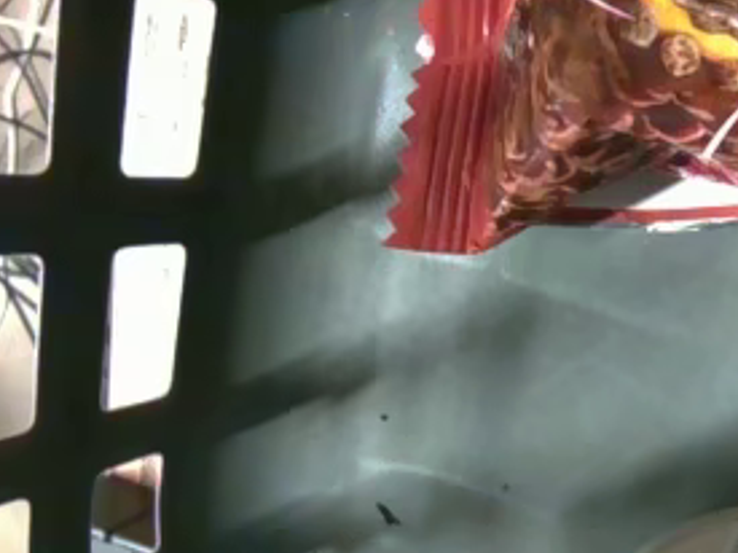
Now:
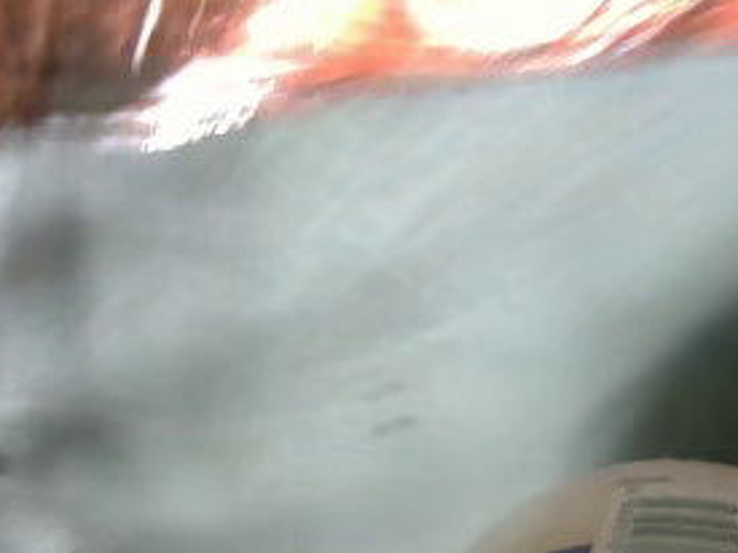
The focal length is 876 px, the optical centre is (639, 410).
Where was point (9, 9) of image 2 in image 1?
[589, 126]
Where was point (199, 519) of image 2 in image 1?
out of view
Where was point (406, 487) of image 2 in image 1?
out of view
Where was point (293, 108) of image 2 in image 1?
out of view
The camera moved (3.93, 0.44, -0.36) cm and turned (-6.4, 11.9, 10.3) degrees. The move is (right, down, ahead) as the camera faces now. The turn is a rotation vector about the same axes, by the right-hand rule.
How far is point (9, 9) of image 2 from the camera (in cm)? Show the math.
In image 1: (589, 126)
Lens distortion: too large to triangulate
Depth by eye ≈ 10.3 cm
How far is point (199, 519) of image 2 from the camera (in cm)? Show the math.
In image 1: out of view, so can't triangulate
Depth by eye ≈ 15.9 cm
